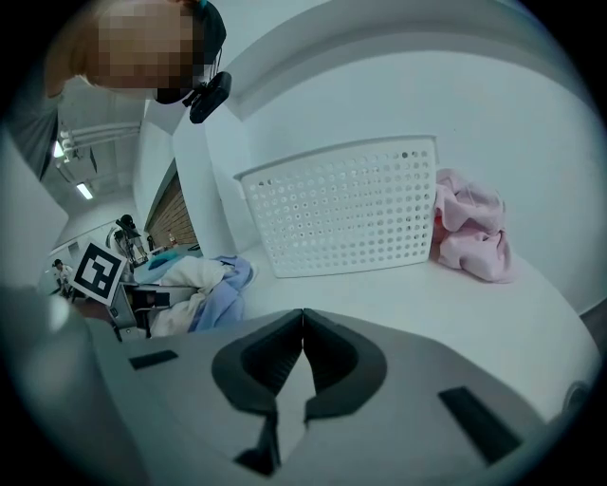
* **farther from viewpoint the point at x=288, y=252 vs the point at x=258, y=138:** The point at x=258, y=138
* **camera depth of the point at x=179, y=215:** 122 centimetres
* **the point at x=303, y=214 observed depth:** 22 centimetres
* **range to the point at x=235, y=215:** 52 centimetres
